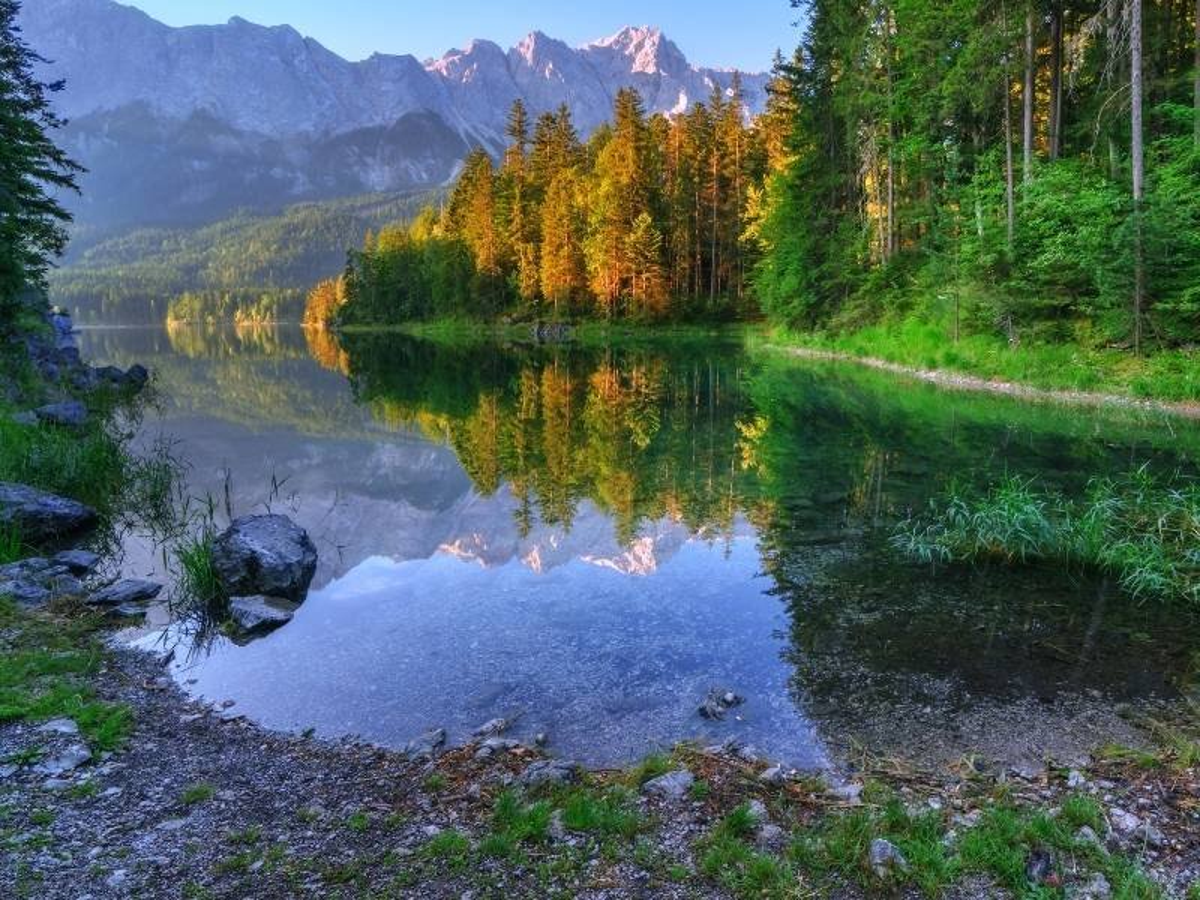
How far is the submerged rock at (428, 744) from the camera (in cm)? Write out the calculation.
Endpoints: (406, 754), (446, 734)
True span ≈ 39.9 cm
Span in pixels = √((446 − 406)² + (754 − 734)²) = 45 px
Focal length ≈ 750 px
Depth = focal length × true span / span in pixels = 750 × 39.9 / 45 = 665.0 cm
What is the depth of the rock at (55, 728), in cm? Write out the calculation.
Endpoints: (38, 725), (78, 729)
True span ≈ 34.2 cm
Span in pixels = √((78 − 38)² + (729 − 725)²) = 40 px
Depth = focal length × true span / span in pixels = 750 × 34.2 / 40 = 641.3 cm
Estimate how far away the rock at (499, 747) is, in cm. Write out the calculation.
Endpoints: (475, 756), (518, 739)
True span ≈ 39.8 cm
Span in pixels = √((518 − 475)² + (756 − 739)²) = 46 px
Depth = focal length × true span / span in pixels = 750 × 39.8 / 46 = 648.9 cm
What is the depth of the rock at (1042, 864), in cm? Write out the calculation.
Endpoints: (1040, 847), (1040, 885)
True span ≈ 23.0 cm
Span in pixels = 885 − 847 = 38 px
Depth = focal length × true span / span in pixels = 750 × 23.0 / 38 = 453.9 cm
